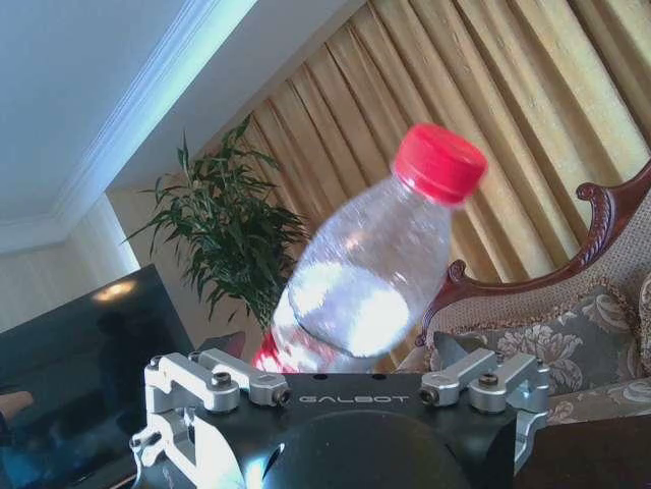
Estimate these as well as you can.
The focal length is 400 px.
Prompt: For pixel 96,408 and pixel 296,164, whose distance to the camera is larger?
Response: pixel 296,164

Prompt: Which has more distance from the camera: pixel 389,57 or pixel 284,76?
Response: pixel 284,76

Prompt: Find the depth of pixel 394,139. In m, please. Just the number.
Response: 2.31

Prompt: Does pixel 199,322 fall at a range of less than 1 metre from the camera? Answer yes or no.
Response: no

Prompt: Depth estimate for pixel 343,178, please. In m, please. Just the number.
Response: 2.56

